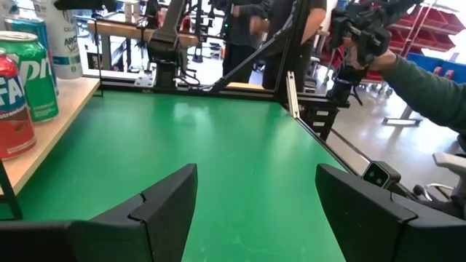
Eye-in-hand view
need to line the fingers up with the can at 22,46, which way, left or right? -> left
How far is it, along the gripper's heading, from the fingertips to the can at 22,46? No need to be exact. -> roughly 23 cm
